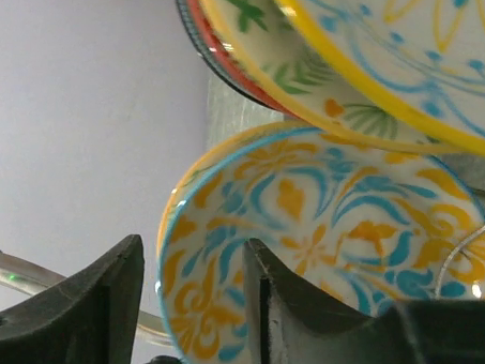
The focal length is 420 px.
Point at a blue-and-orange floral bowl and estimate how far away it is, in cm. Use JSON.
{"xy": [366, 222], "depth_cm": 19.6}
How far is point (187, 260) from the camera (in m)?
0.194
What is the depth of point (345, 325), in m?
0.070
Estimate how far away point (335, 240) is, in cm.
20.4
